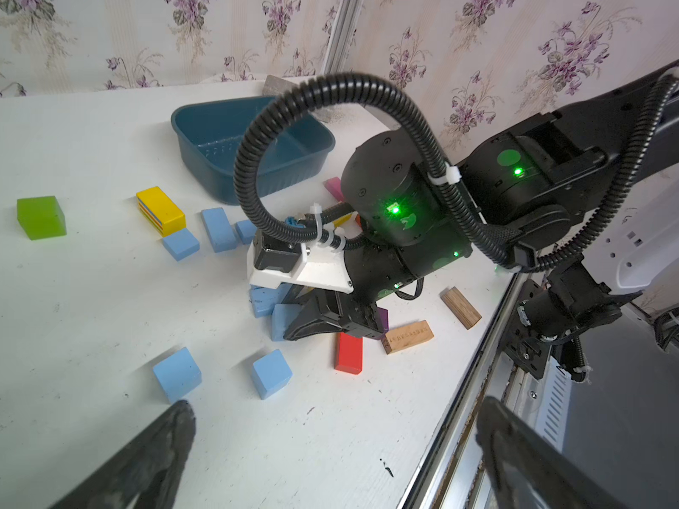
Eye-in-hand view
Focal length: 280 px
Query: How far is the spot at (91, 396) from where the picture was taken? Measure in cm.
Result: ~24.9 centimeters
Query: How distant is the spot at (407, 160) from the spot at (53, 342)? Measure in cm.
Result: ~34.1 centimeters
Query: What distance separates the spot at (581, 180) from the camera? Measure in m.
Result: ~0.170 meters
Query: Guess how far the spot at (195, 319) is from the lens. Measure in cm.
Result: ~31.6 centimeters
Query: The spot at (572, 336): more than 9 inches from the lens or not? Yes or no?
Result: yes
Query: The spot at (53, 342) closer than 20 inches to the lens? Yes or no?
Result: yes
